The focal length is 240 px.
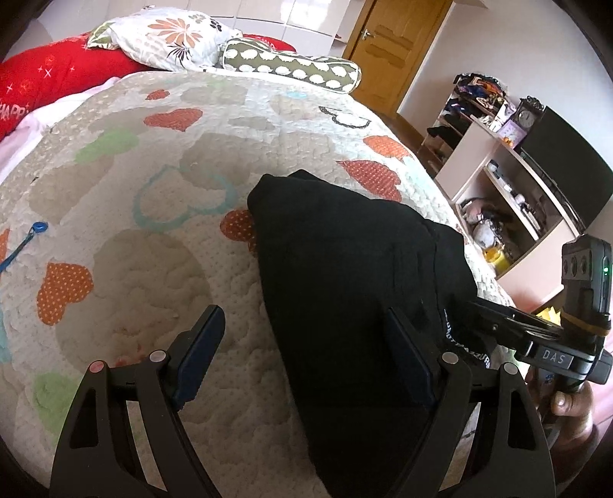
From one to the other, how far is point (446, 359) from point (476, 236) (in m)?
1.421

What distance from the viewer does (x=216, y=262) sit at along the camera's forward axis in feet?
0.516

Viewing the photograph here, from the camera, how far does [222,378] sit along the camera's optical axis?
11.3cm

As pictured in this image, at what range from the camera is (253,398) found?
111 mm

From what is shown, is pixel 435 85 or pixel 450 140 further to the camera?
pixel 435 85

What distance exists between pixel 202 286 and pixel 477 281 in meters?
0.302

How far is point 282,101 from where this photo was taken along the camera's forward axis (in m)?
0.383

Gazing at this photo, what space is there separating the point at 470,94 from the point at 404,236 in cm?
209.9

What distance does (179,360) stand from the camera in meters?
0.068

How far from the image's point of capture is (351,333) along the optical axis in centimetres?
10.9

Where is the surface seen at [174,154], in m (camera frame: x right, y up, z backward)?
(-0.142, 0.106, -0.217)

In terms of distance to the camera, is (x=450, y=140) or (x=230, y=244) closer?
(x=230, y=244)

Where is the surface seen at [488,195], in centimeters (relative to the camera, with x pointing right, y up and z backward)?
(128.2, 38.6, -123.9)

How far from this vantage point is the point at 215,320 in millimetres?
100

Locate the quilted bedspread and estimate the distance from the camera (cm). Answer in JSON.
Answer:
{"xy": [134, 238], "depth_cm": 14.6}

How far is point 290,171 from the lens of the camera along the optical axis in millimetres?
247

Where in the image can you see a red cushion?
(50,80)

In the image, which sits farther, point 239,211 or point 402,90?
point 402,90

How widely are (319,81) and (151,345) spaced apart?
0.700 metres
